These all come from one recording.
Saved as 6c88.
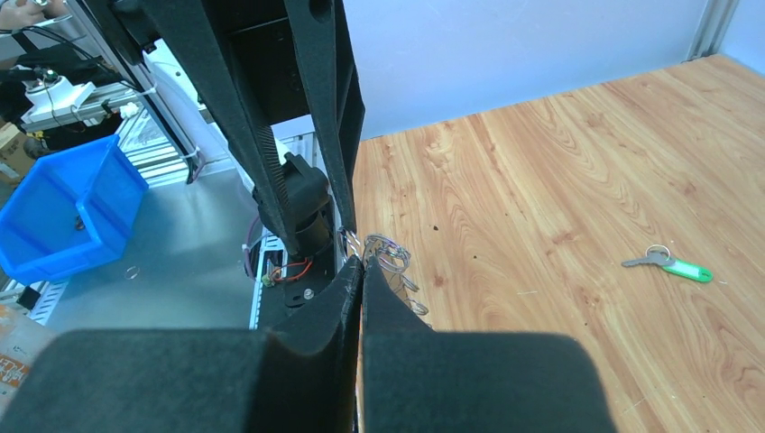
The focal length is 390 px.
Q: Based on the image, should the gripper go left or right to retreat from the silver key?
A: left
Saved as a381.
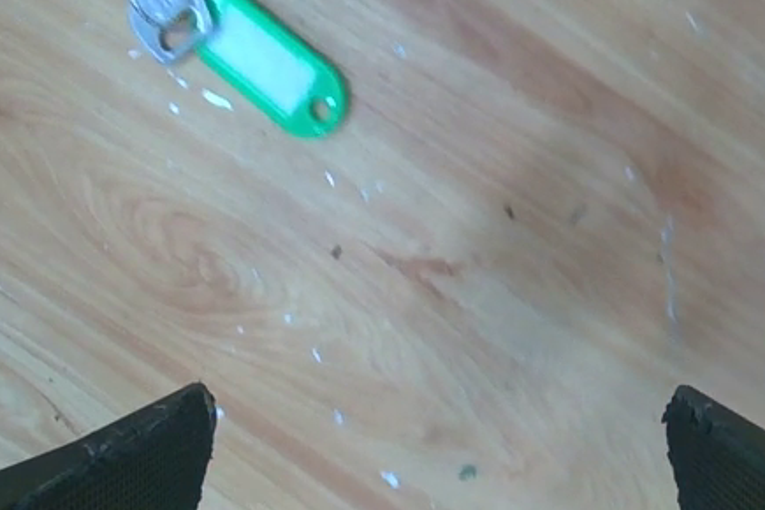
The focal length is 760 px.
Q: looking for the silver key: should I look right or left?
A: left
